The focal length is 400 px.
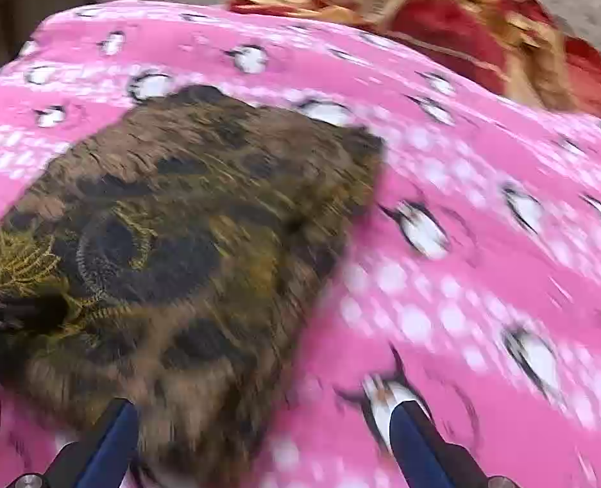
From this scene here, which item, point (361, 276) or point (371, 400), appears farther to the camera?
point (361, 276)

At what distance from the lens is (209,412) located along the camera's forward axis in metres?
0.128

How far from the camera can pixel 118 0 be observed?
141.8 centimetres

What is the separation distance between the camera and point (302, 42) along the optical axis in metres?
0.398

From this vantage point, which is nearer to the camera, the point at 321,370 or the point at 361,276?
the point at 321,370

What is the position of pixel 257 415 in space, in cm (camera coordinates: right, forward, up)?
(-1.6, 14.1, -6.6)

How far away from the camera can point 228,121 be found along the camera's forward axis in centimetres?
29.8

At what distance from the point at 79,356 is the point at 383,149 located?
24.7 cm

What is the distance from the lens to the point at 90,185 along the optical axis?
221 millimetres

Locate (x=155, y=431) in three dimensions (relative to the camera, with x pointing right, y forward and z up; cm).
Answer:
(-5.4, 12.8, -6.9)

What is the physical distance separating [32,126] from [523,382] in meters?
0.472

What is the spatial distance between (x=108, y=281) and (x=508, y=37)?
2.860 feet

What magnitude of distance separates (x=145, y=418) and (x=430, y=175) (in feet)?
0.848

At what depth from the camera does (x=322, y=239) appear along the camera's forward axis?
0.691 feet

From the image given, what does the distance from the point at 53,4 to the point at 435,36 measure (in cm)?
168.8

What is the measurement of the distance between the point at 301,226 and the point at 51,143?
269 mm

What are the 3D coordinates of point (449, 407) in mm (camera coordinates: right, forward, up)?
(74, 168, -76)

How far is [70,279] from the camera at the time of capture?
17.1 centimetres

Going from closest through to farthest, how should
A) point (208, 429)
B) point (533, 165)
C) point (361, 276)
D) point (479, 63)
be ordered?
point (208, 429) → point (361, 276) → point (533, 165) → point (479, 63)

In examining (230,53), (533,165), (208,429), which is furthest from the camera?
(230,53)

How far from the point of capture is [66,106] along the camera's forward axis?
0.360 m

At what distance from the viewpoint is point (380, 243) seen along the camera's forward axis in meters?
0.254

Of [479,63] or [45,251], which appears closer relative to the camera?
[45,251]
